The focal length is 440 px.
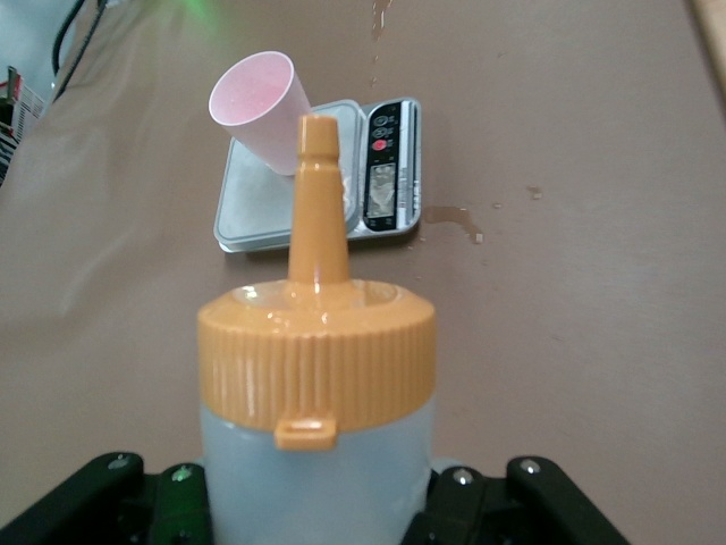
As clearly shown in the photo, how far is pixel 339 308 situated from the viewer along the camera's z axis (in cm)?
7.6

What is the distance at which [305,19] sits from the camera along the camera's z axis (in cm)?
56.2

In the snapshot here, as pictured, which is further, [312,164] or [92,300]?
[92,300]

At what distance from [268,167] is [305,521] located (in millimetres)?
391

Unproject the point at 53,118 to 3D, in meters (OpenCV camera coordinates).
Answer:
(-0.495, -0.247, 0.689)

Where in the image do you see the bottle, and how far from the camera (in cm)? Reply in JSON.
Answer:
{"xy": [315, 455], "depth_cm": 7.1}

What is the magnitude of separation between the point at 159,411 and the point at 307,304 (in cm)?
39.8

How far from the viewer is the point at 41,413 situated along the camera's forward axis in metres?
0.46

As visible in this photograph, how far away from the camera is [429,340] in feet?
0.54

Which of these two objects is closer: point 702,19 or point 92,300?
point 702,19

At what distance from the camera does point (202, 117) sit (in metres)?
0.56

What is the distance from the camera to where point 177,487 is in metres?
0.10

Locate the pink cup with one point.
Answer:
(259, 108)

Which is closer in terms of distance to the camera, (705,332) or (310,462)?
(310,462)

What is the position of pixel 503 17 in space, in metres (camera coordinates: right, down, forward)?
(0.142, -0.265, 0.450)

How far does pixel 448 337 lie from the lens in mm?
342

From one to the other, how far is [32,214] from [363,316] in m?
0.71

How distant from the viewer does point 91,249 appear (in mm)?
532

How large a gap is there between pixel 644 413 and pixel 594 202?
15.9 centimetres
